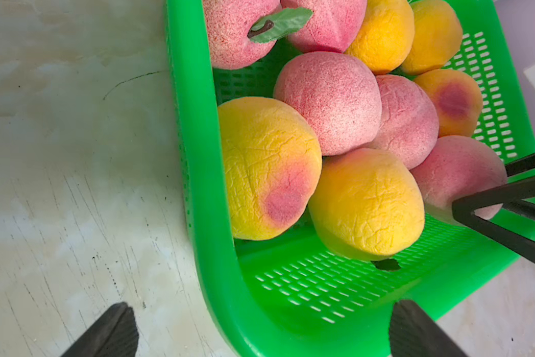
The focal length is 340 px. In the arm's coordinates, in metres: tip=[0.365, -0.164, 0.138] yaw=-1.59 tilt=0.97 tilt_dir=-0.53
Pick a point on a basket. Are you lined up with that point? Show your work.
Basket: at (297, 303)
Where the gripper would land, going straight down: (213, 313)
Offset right in the image ~ 0.067 m
Offset up in the image ~ -0.004 m
Image right, in the arm's axes = (cos(yaw), sin(yaw)) = (cos(-1.59), sin(-1.59)) = (-0.019, -1.000)
Image up, in the arm's axes = (-sin(yaw), cos(yaw)) = (1.000, -0.019)
Move = offset right * image right + offset up * image up = 0.067 * (-0.019, -1.000) + (-0.004) * (1.000, -0.019) = (-0.005, -0.067) m
Target = tip + move = (0.365, -0.164) + (-0.005, -0.067) = (0.360, -0.231) m
Length of the move = sqrt((-0.005)**2 + (-0.067)**2) = 0.067 m
Lined up (within 0.02 m)? 0.067 >= 0.02, so no
